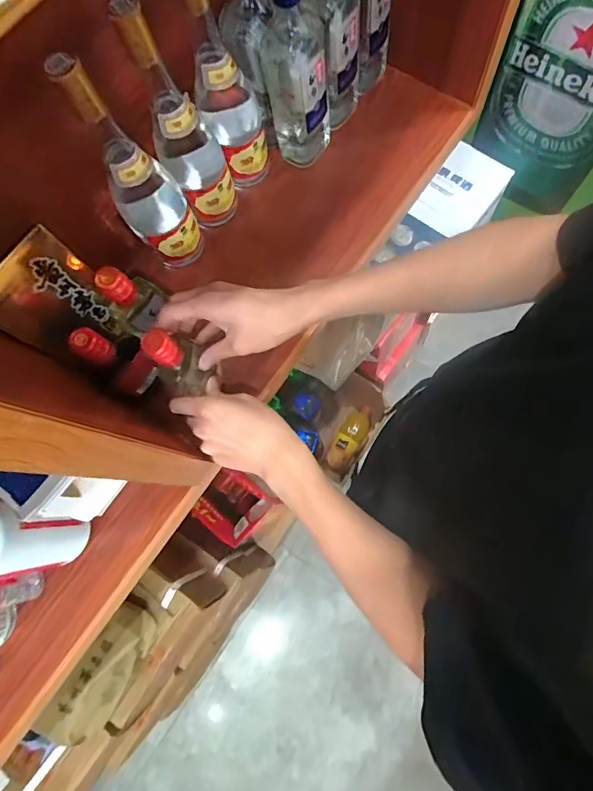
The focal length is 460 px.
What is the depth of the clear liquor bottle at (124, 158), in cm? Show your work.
Edges: (46, 58), (191, 261)
Real span ≈ 27.0 cm
Span in the image = √((191 − 46)² + (261 − 58)²) = 249 px
Distance = focal length × real span ÷ span in the image = 460 × 27.0 ÷ 249 = 49.9 cm
